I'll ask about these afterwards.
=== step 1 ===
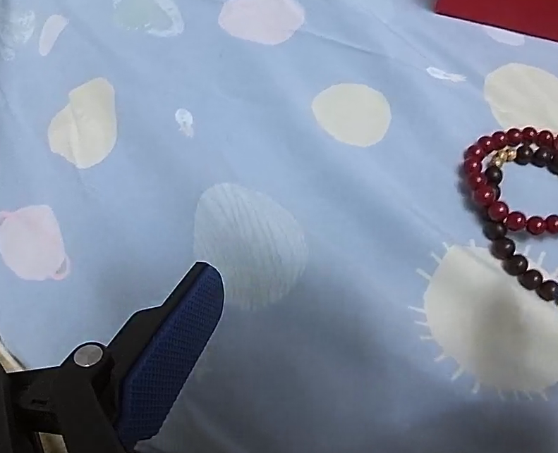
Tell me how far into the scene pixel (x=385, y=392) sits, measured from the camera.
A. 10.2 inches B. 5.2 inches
B. 5.2 inches
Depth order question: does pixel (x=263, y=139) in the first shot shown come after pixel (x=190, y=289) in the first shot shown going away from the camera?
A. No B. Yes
B. Yes
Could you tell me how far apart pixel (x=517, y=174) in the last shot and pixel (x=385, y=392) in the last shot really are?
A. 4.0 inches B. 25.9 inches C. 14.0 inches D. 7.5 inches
A. 4.0 inches
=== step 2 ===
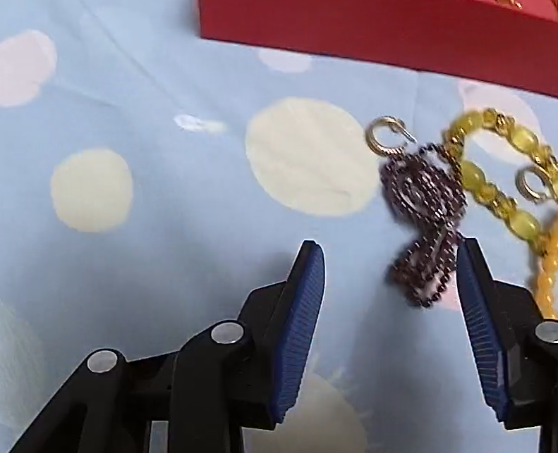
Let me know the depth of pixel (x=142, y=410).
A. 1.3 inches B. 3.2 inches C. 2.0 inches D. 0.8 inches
B. 3.2 inches
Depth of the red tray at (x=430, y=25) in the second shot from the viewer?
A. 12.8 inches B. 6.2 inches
B. 6.2 inches
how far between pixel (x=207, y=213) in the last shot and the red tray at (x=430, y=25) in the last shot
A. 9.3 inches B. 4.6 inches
B. 4.6 inches
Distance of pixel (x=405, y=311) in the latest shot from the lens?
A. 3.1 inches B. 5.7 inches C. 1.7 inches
B. 5.7 inches
